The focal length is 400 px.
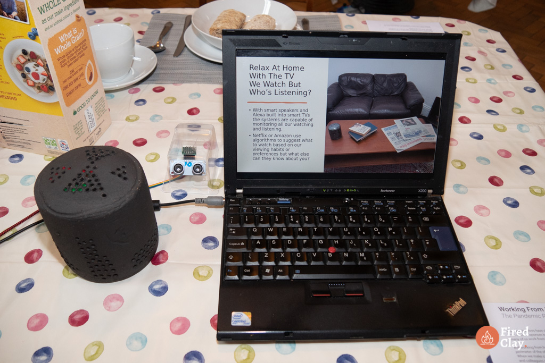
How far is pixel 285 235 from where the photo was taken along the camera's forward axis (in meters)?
0.61

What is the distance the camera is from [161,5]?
2.28 metres

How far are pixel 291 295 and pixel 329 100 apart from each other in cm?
31

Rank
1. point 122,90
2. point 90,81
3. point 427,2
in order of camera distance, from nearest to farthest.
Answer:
1. point 90,81
2. point 122,90
3. point 427,2

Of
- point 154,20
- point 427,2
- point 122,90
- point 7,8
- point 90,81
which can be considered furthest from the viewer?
point 427,2

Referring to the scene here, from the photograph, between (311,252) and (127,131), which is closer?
(311,252)

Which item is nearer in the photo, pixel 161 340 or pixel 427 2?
pixel 161 340

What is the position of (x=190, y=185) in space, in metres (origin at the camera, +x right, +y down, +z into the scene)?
(-0.15, 0.01, 0.74)

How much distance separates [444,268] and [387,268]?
80 mm

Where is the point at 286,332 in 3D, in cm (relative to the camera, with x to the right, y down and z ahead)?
(2, 19, 51)

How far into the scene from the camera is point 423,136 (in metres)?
0.66

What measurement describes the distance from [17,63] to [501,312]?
2.73ft

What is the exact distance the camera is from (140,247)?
0.56m

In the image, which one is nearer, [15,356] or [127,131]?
[15,356]

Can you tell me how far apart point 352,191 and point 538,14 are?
2.36 m

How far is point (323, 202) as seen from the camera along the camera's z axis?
2.16ft

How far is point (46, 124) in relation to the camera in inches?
28.7

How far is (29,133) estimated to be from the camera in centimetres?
75

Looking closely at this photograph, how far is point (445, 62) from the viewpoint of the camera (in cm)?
63

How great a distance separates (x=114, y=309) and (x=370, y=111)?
0.48 m

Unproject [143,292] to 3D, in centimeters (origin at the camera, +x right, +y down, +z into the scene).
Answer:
(-18, 16, 57)

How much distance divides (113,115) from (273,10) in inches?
20.4

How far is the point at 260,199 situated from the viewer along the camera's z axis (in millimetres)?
660
